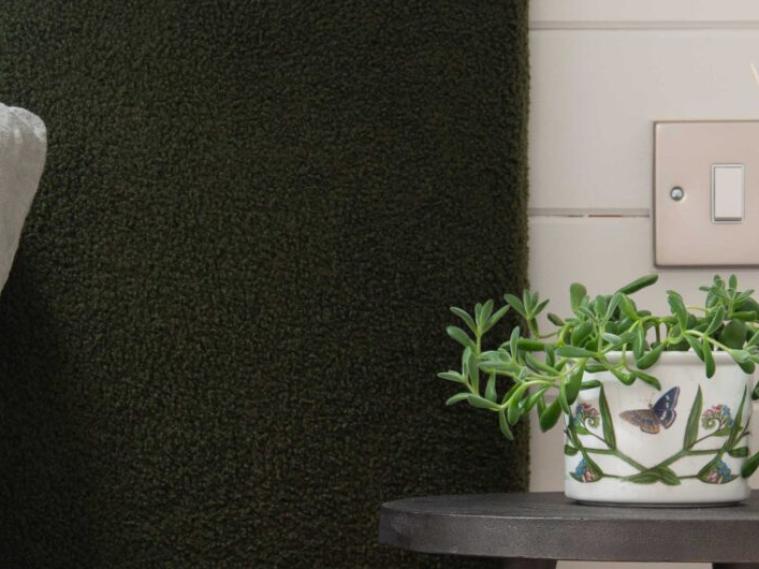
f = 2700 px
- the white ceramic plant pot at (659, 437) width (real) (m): 0.10
